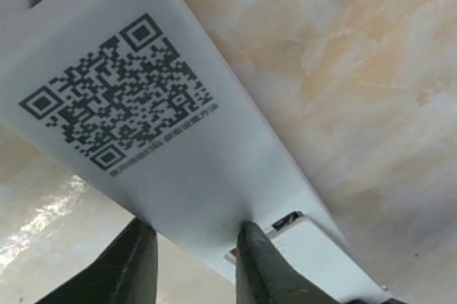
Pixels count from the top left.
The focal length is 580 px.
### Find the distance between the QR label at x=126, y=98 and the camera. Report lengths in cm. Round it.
10cm

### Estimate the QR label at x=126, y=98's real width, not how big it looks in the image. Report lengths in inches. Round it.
1in

